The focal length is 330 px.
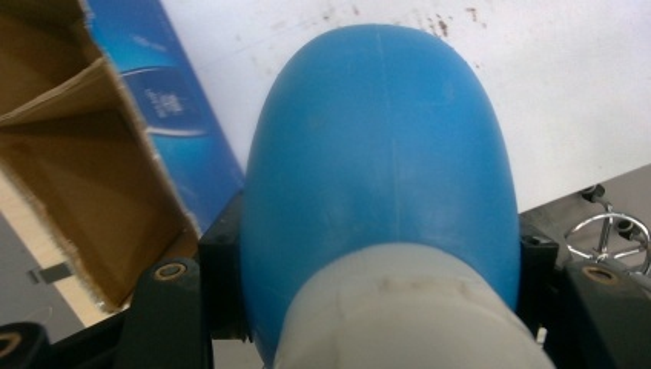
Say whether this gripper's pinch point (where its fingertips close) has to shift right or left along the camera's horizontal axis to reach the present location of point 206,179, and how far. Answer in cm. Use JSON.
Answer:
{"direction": "left", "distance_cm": 11.0}

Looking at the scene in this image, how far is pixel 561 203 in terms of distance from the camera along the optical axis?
1097mm

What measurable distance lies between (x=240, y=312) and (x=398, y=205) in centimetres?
4.4

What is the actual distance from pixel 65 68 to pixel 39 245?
0.25 m

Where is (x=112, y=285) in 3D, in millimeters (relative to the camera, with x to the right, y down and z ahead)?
(-169, 79, 262)

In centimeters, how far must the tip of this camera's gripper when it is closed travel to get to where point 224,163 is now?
25.5

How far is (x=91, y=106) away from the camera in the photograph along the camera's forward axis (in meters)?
0.29

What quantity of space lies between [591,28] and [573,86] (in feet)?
0.20

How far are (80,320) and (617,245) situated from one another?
147.3cm

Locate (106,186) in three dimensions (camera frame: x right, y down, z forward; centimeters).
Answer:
(-19.8, 0.2, 29.9)

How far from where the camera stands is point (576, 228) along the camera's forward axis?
1083 millimetres

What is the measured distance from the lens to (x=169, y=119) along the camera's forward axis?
0.831 ft

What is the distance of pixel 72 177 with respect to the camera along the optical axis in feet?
0.87

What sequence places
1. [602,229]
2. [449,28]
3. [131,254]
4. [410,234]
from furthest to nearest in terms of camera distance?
[602,229], [449,28], [131,254], [410,234]

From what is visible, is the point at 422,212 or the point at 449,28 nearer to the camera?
the point at 422,212

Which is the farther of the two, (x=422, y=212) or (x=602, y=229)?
(x=602, y=229)

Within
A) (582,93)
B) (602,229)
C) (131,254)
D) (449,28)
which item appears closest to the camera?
(131,254)

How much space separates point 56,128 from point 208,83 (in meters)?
0.14

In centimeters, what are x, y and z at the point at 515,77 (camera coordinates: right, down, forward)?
(21.2, -12.0, 37.0)

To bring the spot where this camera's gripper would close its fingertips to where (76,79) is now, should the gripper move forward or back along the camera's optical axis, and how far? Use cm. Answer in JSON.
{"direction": "forward", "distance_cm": 8.9}

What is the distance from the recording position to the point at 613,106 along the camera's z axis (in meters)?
0.38

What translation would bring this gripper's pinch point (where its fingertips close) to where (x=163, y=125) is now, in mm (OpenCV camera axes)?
(-127, -51, 127)

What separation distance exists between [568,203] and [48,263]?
1.34 metres

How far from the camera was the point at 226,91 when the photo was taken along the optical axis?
0.36 m

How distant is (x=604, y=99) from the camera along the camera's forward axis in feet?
1.25

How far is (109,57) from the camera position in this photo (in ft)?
0.67
